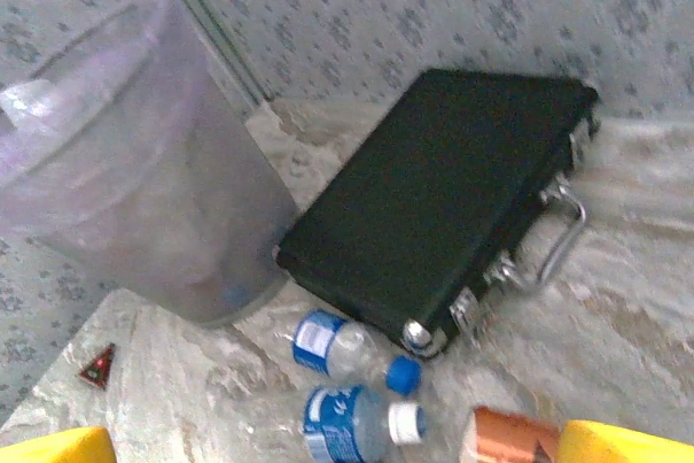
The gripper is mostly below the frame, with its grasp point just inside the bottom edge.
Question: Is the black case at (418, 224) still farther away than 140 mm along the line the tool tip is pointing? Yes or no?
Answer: yes

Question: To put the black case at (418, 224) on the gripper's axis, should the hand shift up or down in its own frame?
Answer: down

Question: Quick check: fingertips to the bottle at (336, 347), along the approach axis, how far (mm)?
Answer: about 258 mm

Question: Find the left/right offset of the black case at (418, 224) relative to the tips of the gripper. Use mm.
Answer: 79 mm to the right

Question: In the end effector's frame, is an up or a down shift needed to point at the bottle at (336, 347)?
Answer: down

